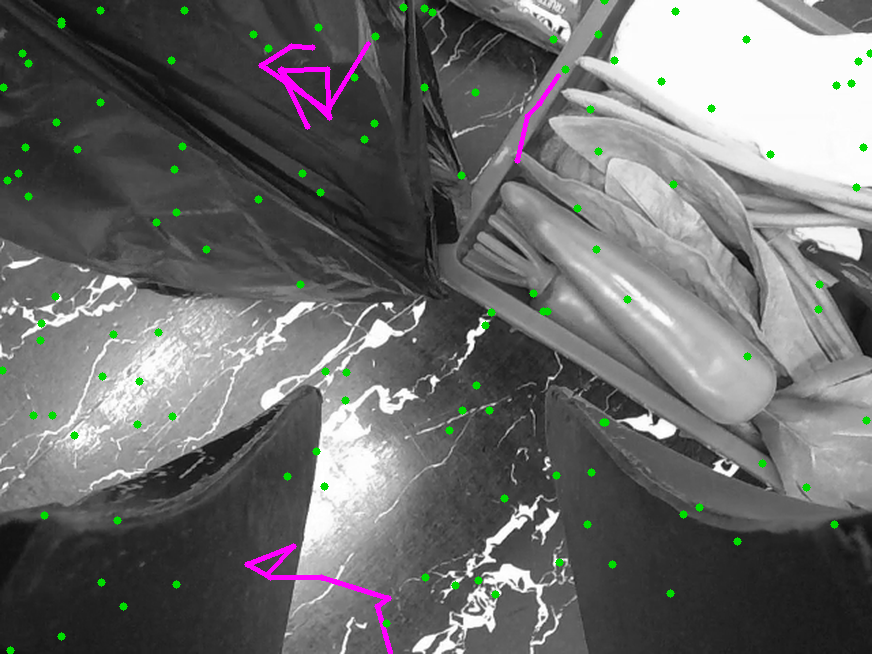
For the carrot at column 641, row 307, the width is 1.5 in.
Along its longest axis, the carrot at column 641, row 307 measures 6.8 in.
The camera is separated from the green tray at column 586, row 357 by 11.0 in.
